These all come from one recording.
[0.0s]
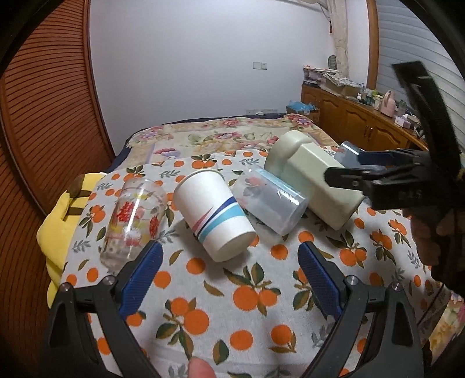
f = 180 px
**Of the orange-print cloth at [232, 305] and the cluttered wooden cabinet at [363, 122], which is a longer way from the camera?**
The cluttered wooden cabinet

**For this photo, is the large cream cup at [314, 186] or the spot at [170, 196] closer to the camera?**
The large cream cup at [314, 186]

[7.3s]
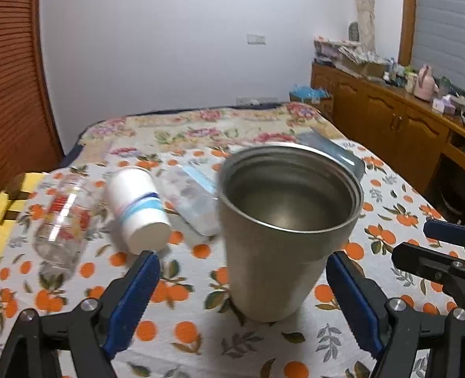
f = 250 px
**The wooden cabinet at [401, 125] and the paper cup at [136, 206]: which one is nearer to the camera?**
The paper cup

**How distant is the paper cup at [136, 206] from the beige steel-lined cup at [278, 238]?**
17.4cm

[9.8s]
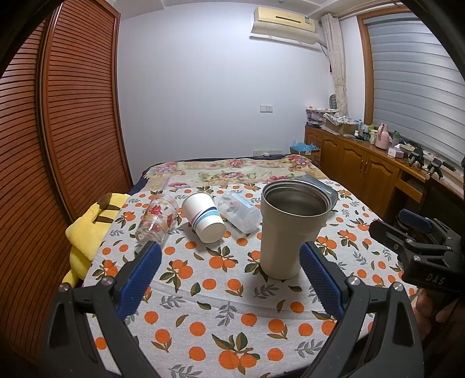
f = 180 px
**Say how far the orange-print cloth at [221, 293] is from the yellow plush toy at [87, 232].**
47.1cm

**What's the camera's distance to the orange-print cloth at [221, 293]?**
22.9cm

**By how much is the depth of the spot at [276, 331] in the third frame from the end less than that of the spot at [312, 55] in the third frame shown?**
162.0cm

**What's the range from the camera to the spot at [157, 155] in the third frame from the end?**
84.9cm

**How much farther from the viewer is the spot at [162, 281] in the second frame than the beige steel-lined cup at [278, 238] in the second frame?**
11.6cm

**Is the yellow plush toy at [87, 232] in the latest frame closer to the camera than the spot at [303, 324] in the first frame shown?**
No

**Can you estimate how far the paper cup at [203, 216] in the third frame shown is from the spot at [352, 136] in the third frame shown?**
196.0cm

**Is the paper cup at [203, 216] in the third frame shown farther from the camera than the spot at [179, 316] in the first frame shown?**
Yes

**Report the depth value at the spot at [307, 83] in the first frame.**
179.9cm

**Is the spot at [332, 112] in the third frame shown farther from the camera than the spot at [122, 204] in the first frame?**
Yes

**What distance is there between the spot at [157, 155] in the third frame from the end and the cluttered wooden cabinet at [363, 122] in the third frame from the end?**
162.1cm

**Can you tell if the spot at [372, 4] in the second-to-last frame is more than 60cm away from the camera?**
Yes

